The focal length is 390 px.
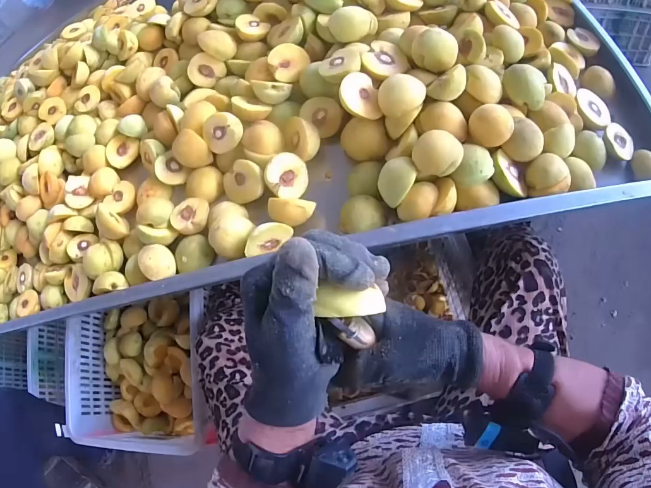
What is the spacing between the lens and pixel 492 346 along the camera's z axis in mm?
283

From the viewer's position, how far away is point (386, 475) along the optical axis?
0.999 ft

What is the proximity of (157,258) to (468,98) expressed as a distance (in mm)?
479

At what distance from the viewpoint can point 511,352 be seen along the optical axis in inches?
10.99

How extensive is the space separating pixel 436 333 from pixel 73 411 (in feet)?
2.48

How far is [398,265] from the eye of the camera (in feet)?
2.88

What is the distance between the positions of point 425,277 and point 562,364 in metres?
0.56

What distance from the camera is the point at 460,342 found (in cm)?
28.3

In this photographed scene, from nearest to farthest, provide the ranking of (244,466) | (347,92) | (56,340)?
(244,466), (347,92), (56,340)

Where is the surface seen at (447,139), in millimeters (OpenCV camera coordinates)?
(145, -126, 432)

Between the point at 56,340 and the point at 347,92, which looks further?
the point at 56,340

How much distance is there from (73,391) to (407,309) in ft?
2.42

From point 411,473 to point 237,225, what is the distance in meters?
0.36

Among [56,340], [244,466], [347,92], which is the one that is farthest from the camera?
[56,340]

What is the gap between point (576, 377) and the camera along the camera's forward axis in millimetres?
254

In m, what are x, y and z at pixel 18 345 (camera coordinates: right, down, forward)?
(-1.021, 0.312, 0.962)

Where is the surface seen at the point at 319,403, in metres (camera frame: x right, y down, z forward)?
(-0.003, 0.122, 0.283)

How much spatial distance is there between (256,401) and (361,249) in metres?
0.13

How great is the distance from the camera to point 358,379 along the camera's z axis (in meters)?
0.29

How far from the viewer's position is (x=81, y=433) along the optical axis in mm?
633

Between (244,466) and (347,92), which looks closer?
(244,466)

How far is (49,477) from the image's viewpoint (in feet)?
2.96

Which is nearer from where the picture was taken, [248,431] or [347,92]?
[248,431]
